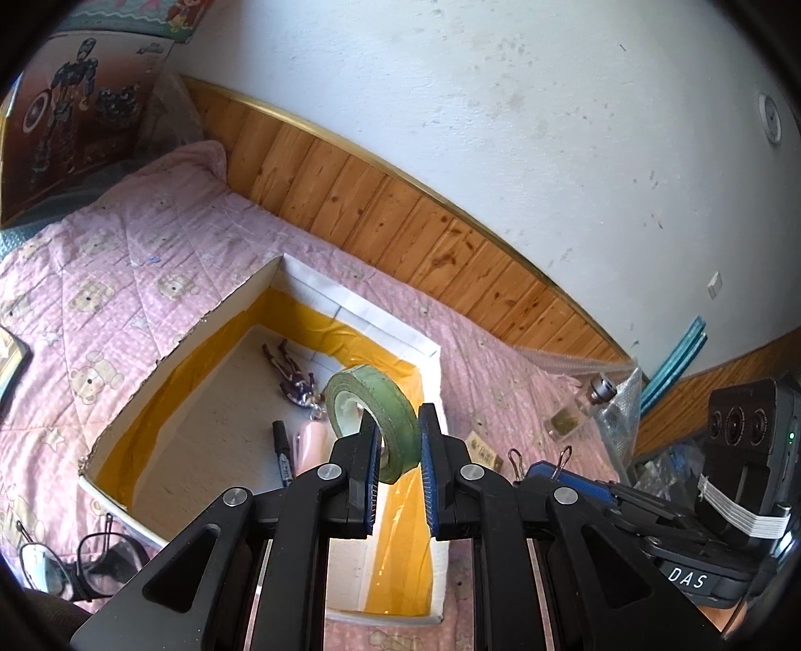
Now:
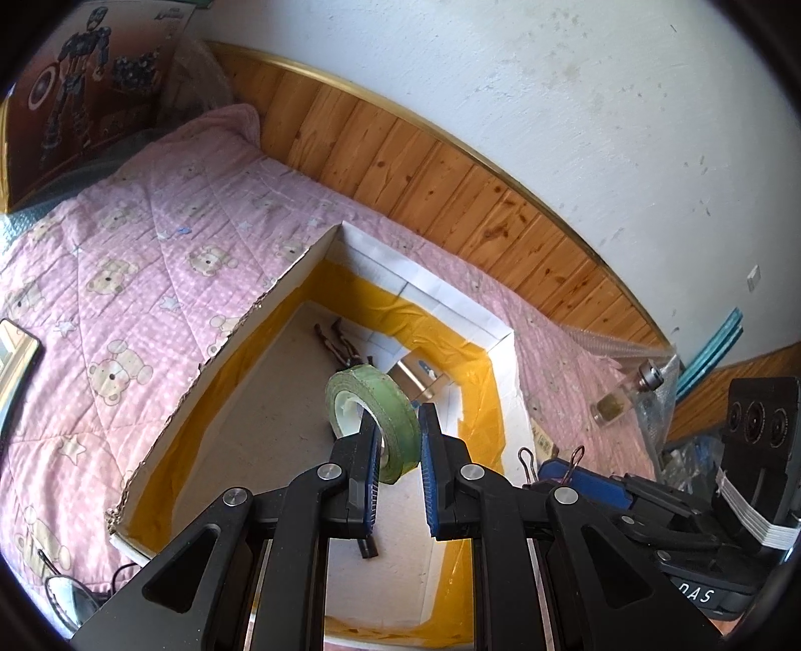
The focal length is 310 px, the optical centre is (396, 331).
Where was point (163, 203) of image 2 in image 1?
[137, 233]
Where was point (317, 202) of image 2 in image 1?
[274, 235]
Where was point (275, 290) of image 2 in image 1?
[219, 309]
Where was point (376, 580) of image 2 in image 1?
hidden
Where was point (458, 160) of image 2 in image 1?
[405, 193]
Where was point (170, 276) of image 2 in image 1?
[141, 299]
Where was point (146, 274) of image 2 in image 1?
[121, 296]
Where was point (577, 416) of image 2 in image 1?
[528, 431]
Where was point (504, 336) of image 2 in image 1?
[433, 353]
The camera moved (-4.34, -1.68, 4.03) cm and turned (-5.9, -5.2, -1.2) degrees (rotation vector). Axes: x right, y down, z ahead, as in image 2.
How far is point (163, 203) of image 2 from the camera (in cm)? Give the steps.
Same point in image 1: (137, 233)
Lens distortion: too large to triangulate
Depth by eye ≈ 33.1 cm
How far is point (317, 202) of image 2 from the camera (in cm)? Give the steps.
Same point in image 1: (274, 235)
Lens distortion: too large to triangulate
Depth by eye ≈ 54.7 cm
